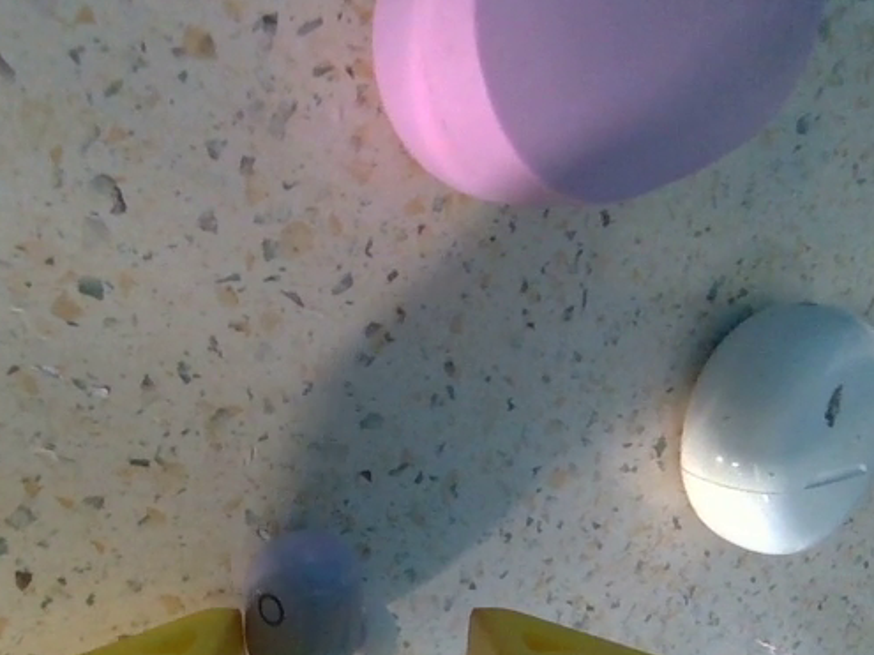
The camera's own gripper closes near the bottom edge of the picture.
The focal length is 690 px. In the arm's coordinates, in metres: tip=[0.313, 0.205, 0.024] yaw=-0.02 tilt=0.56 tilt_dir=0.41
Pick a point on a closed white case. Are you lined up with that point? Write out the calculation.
Closed white case: pixel (786, 424)
Spot straight below the gripper: (357, 645)
Offset right in the image: about 0.081 m
Offset up in the image: about 0.021 m
Image right, in the arm's axes = (cos(yaw), sin(yaw)) = (cos(-0.02), sin(-0.02)) = (1.000, -0.020)
Image up, in the arm's axes = (-sin(yaw), cos(yaw)) = (0.020, 1.000)
Move = offset right * image right + offset up * image up = 0.081 * (1.000, -0.020) + 0.021 * (0.020, 1.000) = (0.081, 0.019) m
Target = tip + move = (0.313, 0.205) + (0.081, 0.019) = (0.394, 0.224) m
Distance to move = sqrt(0.081^2 + 0.019^2) = 0.083 m
Lined up (within 0.02 m)? 0.083 >= 0.02, so no
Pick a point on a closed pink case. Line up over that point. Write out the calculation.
Closed pink case: pixel (592, 64)
Spot straight below the gripper: (357, 645)
Offset right in the image: about 0.020 m
Offset up in the image: about 0.071 m
Image right, in the arm's axes = (cos(yaw), sin(yaw)) = (cos(-0.02), sin(-0.02)) = (1.000, -0.020)
Image up, in the arm's axes = (-sin(yaw), cos(yaw)) = (0.020, 1.000)
Move = offset right * image right + offset up * image up = 0.020 * (1.000, -0.020) + 0.071 * (0.020, 1.000) = (0.021, 0.071) m
Target = tip + move = (0.313, 0.205) + (0.021, 0.071) = (0.334, 0.276) m
Distance to move = sqrt(0.021^2 + 0.071^2) = 0.074 m
Lined up already (within 0.02 m)? 0.074 >= 0.02, so no
